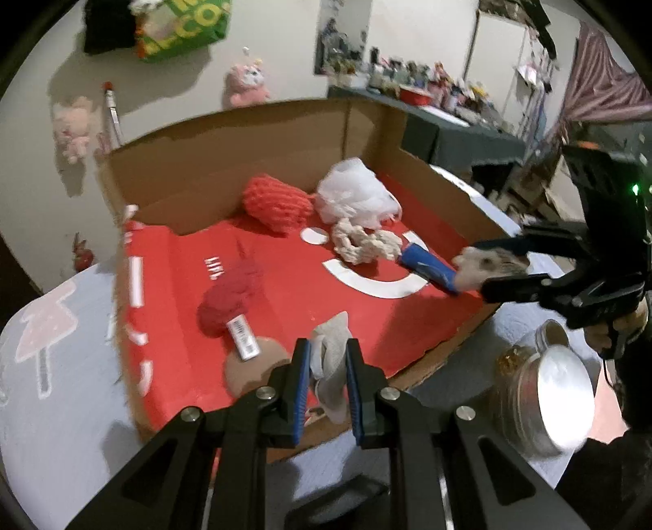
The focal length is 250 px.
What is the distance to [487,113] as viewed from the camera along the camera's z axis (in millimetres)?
903

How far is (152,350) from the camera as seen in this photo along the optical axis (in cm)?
15.3

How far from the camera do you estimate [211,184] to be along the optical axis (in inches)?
9.66

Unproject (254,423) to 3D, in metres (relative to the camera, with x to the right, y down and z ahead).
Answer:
(-0.021, 0.042, 0.064)

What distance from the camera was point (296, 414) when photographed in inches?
2.83

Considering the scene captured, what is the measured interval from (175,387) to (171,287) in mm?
96

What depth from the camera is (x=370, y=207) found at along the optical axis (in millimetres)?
261

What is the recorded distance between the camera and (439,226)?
0.29 metres

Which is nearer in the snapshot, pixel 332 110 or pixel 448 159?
pixel 332 110

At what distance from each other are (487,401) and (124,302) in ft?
1.05

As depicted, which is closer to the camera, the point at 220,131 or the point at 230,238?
the point at 220,131

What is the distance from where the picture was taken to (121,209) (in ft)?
0.58

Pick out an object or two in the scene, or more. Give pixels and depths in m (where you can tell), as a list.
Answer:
- small pale cloth [330, 351]: 0.117 m
- grey patterned tabletop [53, 387]
- cream knotted rope [363, 245]
- tag [244, 337]: 0.177 m
- metal lid [546, 408]
- smaller jar [530, 347]

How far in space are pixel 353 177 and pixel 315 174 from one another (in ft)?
0.25

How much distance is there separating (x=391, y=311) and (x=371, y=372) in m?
0.14

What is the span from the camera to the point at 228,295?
0.617ft

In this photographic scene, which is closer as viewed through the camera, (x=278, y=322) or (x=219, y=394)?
(x=219, y=394)

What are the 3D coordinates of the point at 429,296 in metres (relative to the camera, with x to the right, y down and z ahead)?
(0.107, 0.014, 0.244)
